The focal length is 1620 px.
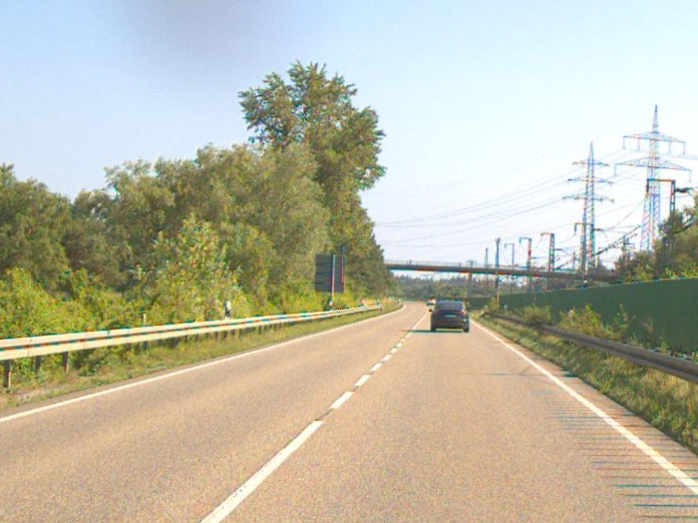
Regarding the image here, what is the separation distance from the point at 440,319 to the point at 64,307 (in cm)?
3968

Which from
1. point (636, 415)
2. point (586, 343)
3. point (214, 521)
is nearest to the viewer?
point (214, 521)

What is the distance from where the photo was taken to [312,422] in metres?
20.1

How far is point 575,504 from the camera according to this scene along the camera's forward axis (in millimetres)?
12130

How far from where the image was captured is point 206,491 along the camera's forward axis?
1269 centimetres

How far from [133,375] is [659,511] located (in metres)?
20.3

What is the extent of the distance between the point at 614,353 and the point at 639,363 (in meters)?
4.14

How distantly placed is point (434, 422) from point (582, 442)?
9.88ft

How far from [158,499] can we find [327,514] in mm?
1523

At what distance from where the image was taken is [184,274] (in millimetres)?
55282

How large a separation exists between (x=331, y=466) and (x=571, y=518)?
3.87 metres

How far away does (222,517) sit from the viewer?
11224 mm

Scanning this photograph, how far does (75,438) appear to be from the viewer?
17.5 metres

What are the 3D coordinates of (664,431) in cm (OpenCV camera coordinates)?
(380, 195, 1924)

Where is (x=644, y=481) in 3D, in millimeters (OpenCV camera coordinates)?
(2525, 1798, 13658)

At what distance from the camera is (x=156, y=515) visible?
1133cm

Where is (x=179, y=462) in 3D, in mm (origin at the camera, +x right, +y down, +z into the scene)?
(-1548, 1763, 15004)

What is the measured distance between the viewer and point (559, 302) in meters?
55.6

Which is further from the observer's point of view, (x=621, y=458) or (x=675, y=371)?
(x=675, y=371)

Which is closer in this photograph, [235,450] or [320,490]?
[320,490]

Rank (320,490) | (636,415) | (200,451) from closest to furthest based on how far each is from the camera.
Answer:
1. (320,490)
2. (200,451)
3. (636,415)

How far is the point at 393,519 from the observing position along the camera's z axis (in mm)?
11115

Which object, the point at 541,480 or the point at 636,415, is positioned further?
the point at 636,415
